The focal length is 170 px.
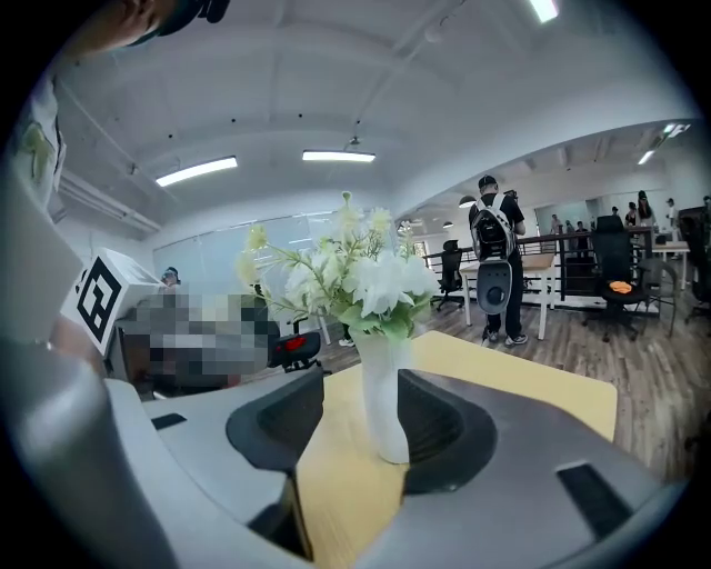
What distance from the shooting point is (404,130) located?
286.5 centimetres

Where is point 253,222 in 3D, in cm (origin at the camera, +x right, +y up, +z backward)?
(-220.9, 132.1, -309.3)

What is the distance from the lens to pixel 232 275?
2966 millimetres

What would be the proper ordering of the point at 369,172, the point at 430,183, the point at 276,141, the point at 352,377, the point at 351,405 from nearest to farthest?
the point at 351,405 → the point at 352,377 → the point at 276,141 → the point at 430,183 → the point at 369,172

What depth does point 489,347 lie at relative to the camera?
148.4 cm

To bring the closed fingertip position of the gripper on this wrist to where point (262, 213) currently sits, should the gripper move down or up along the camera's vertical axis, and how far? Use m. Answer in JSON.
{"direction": "up", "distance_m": 1.603}

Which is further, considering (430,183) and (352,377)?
(430,183)

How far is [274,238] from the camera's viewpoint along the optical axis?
3.303 m

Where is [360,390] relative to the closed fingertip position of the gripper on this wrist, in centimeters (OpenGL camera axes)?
(1.0, -24.8, -33.7)

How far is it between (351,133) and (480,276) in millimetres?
3586

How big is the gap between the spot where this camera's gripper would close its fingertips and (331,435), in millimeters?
352

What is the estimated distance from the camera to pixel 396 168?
3.962 meters

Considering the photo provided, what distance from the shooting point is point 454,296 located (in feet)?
10.573

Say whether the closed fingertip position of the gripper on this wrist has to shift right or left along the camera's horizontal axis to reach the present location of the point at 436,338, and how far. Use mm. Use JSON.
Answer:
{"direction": "right", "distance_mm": 303}

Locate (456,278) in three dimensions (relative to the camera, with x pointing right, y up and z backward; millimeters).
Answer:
(1718, 135, -2787)

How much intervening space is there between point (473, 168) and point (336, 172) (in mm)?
3103

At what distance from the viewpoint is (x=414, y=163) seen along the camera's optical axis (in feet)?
11.173

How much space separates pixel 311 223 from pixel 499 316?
3.758m

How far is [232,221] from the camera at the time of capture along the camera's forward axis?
2950 mm

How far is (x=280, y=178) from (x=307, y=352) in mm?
3810

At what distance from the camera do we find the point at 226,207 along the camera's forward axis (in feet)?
9.448

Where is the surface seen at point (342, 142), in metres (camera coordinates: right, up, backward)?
(-0.358, 3.046, -2.968)

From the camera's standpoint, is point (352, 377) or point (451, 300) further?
point (451, 300)

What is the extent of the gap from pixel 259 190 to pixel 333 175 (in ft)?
5.966

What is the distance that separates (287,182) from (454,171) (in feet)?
11.734

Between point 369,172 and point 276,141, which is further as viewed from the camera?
point 369,172

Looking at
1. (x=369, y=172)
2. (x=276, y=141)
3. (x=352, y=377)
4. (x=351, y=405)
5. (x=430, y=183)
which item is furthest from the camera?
(x=369, y=172)
